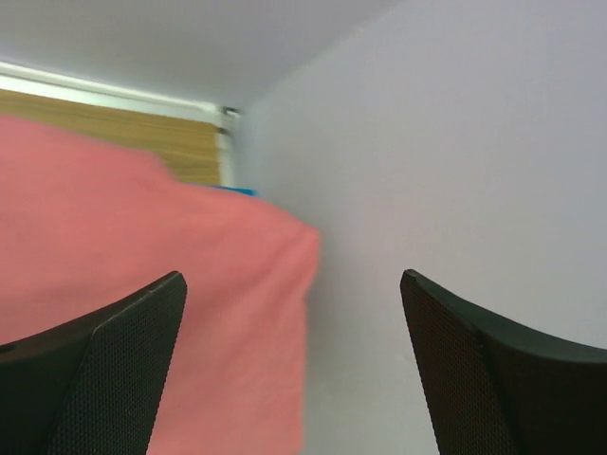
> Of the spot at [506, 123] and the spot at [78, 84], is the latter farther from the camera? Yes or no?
yes
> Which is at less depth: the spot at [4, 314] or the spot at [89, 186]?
the spot at [4, 314]
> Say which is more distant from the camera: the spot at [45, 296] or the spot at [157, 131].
the spot at [157, 131]
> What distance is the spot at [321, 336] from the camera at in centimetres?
approx. 41.8 cm
